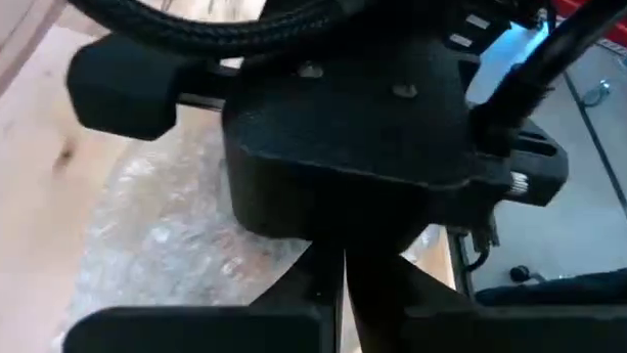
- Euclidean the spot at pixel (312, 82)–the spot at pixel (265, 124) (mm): 15
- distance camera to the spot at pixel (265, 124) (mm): 67
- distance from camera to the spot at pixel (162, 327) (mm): 34
